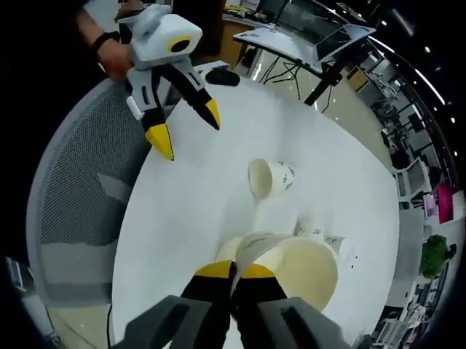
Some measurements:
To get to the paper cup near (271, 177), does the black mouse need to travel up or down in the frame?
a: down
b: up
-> a
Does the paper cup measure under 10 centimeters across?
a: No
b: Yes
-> b
